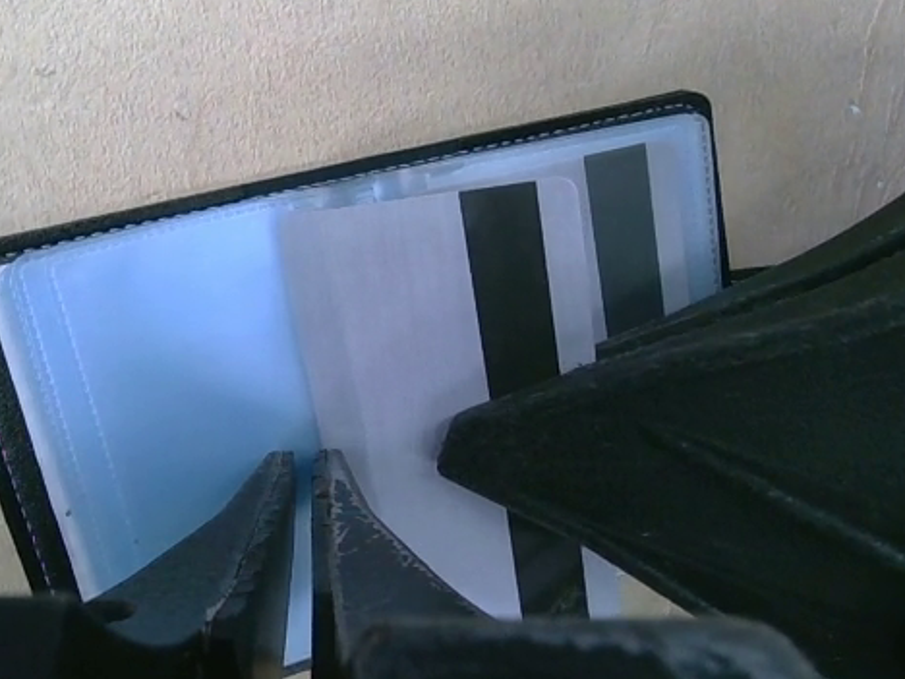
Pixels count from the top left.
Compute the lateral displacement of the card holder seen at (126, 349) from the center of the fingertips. Something like 3.2 centimetres left.
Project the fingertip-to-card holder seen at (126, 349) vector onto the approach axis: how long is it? About 1.1 centimetres.
